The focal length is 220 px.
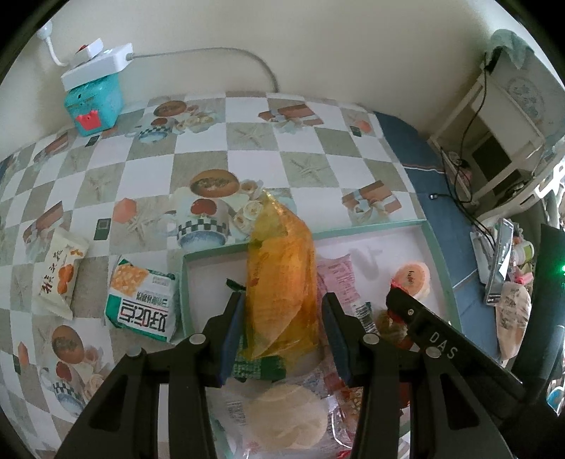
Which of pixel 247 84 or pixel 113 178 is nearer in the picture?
pixel 113 178

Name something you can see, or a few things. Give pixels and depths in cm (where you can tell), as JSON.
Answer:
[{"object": "orange snack bag", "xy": [281, 282], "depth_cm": 11.4}, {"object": "green-rimmed tray", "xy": [434, 245], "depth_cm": 23.2}, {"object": "power strip", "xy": [98, 66]}]

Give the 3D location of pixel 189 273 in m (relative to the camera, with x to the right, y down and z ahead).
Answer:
(-0.076, 0.035, 0.162)

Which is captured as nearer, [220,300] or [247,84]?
[220,300]

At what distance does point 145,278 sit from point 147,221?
6.9 cm

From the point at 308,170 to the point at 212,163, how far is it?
4.52 inches

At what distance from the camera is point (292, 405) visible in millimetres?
104

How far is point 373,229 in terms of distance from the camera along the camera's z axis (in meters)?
0.217

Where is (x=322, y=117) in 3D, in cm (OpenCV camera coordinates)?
(6.5, -18.4, 32.0)

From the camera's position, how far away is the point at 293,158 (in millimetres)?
263

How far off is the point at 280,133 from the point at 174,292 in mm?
240

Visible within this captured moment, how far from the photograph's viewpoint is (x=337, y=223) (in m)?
0.235

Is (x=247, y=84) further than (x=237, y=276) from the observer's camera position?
Yes

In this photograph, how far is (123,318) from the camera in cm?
12.1

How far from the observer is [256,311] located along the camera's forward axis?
0.360 feet

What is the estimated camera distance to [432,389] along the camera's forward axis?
0.136 feet

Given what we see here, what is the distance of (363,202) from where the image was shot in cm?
25.8

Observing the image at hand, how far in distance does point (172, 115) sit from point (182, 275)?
246 mm
